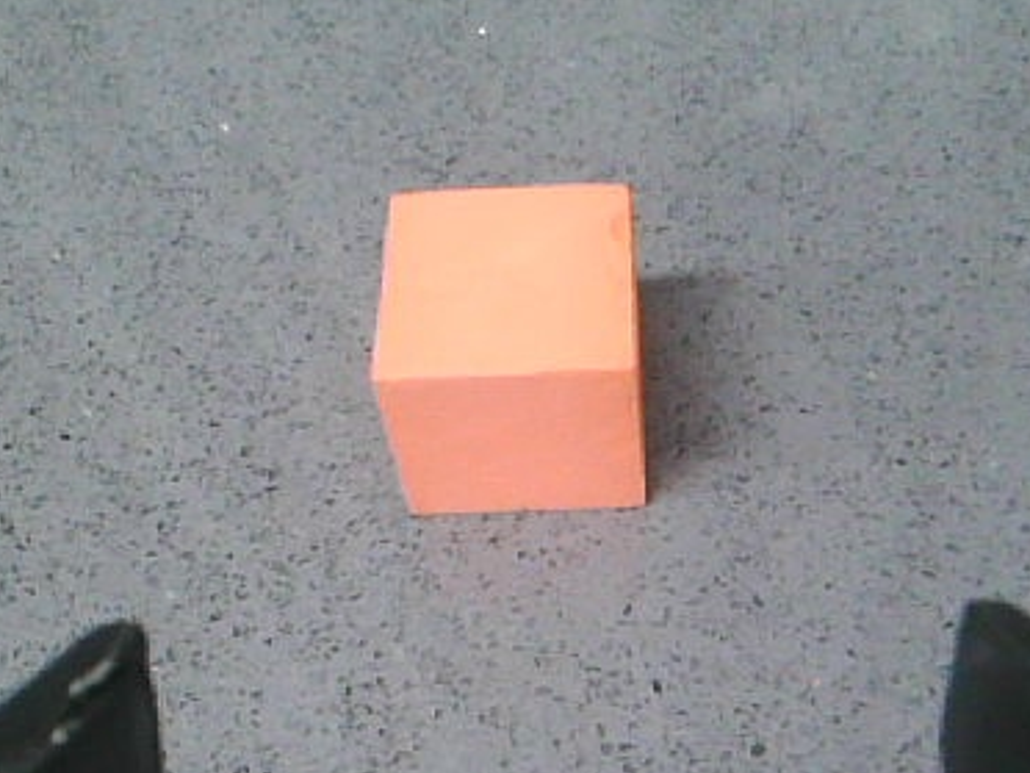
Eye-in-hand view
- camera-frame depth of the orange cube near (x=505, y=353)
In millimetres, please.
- It's 307 mm away.
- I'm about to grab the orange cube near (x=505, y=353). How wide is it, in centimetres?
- I'd say 6.0 cm.
